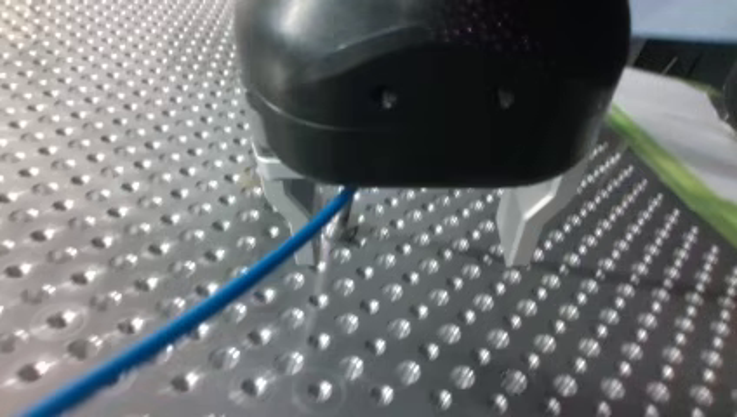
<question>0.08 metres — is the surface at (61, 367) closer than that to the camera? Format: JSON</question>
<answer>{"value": false}</answer>
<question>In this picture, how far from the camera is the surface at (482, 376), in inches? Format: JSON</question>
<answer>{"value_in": 7.3}</answer>
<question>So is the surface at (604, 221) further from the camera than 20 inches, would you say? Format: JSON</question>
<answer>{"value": false}</answer>
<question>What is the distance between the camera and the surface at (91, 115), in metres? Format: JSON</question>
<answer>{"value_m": 0.271}</answer>
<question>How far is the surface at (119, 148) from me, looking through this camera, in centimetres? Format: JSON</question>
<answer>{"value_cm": 25.3}</answer>
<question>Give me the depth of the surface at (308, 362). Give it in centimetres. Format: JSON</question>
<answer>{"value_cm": 17.2}</answer>
